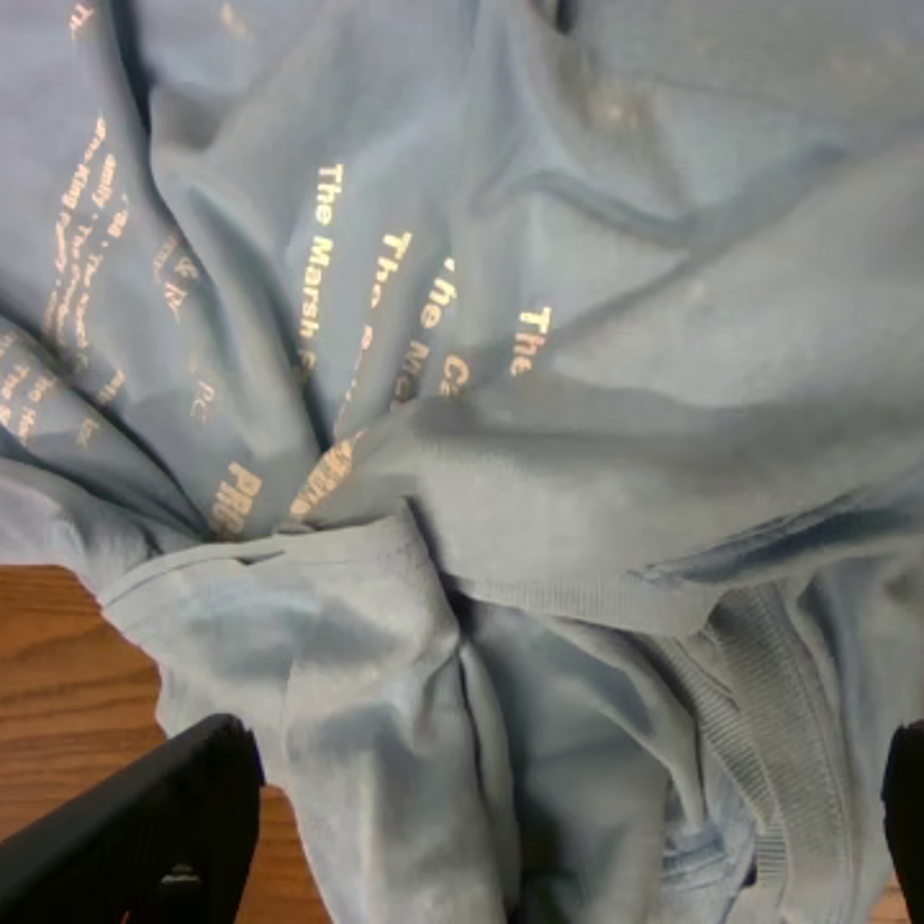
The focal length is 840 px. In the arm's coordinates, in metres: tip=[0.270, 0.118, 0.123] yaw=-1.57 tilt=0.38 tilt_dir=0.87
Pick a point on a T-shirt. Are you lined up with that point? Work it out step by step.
T-shirt: pixel (488, 334)
Spot straight below the gripper: (712, 512)
Error right in the picture ~ -0.065 m
Error up in the picture ~ 0.042 m
Picture right, in the arm's axes = (cos(yaw), sin(yaw)) = (cos(-1.57), sin(-1.57)) = (0.001, -1.000)
Picture up, in the arm's axes = (-sin(yaw), cos(yaw)) = (1.000, 0.001)
Move = error right * picture right + error up * picture up = -0.065 * (0.001, -1.000) + 0.042 * (1.000, 0.001) = (0.042, 0.065) m
New position = tip + move = (0.270, 0.118) + (0.042, 0.065) = (0.312, 0.183) m
Length of the move = sqrt(0.042**2 + 0.065**2) = 0.077 m
Lined up (within 0.02 m)? 0.077 >= 0.02, so no
